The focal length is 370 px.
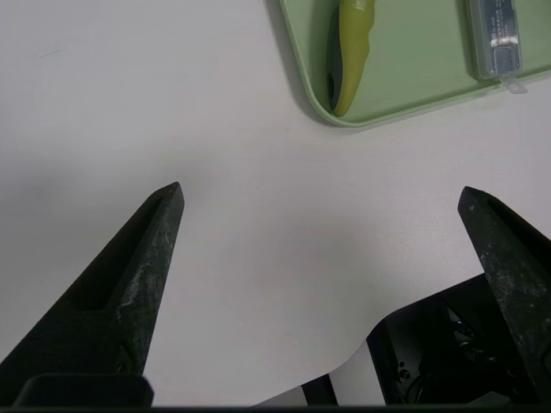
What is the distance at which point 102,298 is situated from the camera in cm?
8.0

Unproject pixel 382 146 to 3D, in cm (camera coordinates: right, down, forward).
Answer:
(8.1, -4.5, 27.7)

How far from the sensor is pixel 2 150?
0.227m

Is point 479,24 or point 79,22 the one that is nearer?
point 79,22

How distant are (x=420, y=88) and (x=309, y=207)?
0.413 feet

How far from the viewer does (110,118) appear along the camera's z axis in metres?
0.239

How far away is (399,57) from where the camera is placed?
27.5 centimetres

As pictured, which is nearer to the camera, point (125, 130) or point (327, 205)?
point (125, 130)

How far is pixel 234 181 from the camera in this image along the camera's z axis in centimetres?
25.6

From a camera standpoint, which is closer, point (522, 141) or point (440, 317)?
point (522, 141)

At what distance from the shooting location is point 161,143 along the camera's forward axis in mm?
246

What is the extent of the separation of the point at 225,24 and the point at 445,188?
20.5cm

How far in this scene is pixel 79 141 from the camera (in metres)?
0.236

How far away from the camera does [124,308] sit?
0.080 metres

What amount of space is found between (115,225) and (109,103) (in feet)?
0.254

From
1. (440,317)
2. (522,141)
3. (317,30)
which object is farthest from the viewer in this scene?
(440,317)

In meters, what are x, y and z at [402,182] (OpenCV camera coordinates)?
(0.098, -0.018, 0.282)

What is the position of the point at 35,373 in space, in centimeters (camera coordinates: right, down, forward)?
(-4.1, 2.9, 6.5)

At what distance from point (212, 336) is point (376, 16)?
25.9 cm

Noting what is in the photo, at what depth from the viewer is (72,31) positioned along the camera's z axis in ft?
0.766

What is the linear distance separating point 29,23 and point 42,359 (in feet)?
0.779

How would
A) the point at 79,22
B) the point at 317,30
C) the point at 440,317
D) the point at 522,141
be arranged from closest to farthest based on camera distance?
the point at 79,22
the point at 317,30
the point at 522,141
the point at 440,317

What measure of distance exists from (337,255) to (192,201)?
0.110 metres
